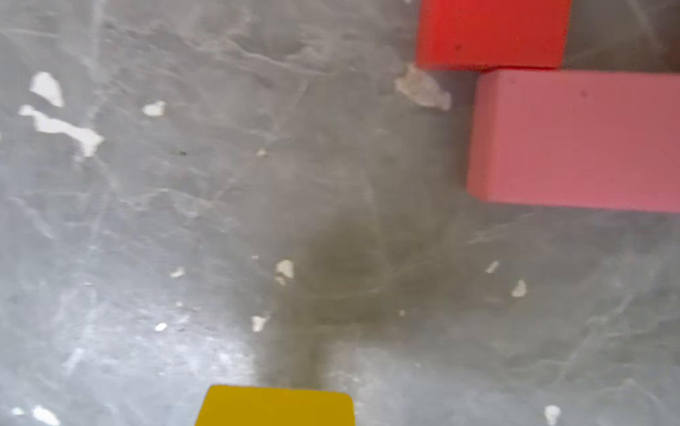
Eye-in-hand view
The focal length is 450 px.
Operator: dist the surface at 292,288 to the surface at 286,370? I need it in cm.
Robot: 2.4 cm
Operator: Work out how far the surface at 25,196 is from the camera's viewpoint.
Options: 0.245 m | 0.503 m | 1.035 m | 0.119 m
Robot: 0.119 m
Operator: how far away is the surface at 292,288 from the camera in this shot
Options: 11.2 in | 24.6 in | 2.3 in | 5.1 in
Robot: 5.1 in
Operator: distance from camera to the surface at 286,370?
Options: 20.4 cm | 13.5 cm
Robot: 13.5 cm
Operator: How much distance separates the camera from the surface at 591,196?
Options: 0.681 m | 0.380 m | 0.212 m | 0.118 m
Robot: 0.118 m
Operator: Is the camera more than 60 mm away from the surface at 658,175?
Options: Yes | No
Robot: Yes
